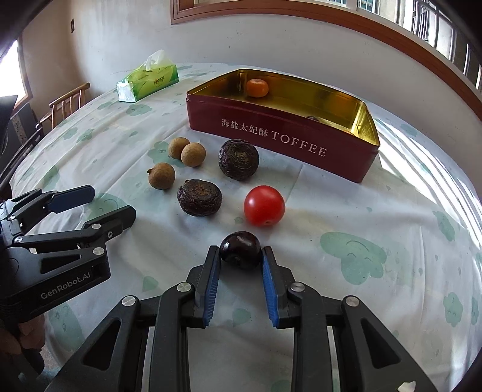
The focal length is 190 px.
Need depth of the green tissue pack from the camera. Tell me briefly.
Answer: 12.4 inches from the camera.
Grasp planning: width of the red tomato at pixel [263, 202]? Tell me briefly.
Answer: Best guess: 1.2 inches.
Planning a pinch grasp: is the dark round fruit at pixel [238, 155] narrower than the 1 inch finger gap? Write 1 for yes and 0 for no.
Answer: 0
